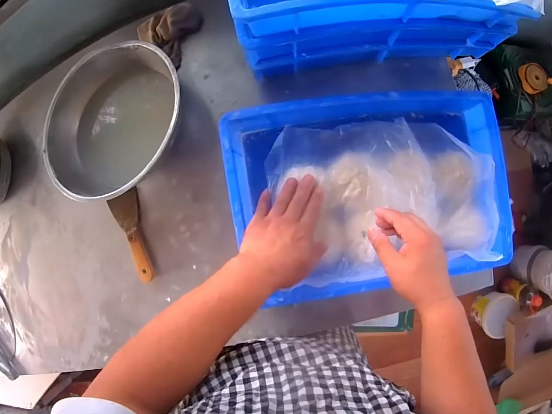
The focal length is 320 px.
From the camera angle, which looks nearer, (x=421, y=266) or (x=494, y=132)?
(x=421, y=266)

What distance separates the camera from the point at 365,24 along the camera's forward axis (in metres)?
0.37

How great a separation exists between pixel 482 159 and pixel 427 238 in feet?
0.77

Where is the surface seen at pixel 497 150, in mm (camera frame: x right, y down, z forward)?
(355, -110, 431)

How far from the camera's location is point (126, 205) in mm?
549

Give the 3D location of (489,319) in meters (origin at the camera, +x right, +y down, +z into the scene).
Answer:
(0.978, 0.474, 1.162)

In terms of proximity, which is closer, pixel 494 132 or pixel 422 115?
pixel 494 132

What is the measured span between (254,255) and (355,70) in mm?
373

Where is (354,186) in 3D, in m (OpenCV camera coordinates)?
(0.119, -0.034, 0.483)

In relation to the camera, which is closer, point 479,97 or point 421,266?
point 421,266

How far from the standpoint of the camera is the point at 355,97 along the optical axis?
438 millimetres

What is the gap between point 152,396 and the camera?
26.0 cm

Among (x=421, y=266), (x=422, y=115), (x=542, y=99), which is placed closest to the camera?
(x=421, y=266)

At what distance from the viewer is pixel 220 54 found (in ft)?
1.78

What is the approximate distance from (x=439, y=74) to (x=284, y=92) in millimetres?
305

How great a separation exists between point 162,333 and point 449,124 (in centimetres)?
56.9

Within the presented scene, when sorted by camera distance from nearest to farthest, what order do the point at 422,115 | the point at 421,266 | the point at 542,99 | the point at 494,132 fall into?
1. the point at 421,266
2. the point at 494,132
3. the point at 422,115
4. the point at 542,99

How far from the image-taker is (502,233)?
1.441 ft

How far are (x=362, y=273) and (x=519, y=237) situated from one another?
4.743 feet

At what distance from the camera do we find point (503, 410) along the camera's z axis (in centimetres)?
111.3

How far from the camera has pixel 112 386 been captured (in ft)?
0.81

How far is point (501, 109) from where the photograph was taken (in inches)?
41.92

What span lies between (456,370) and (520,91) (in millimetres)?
1179
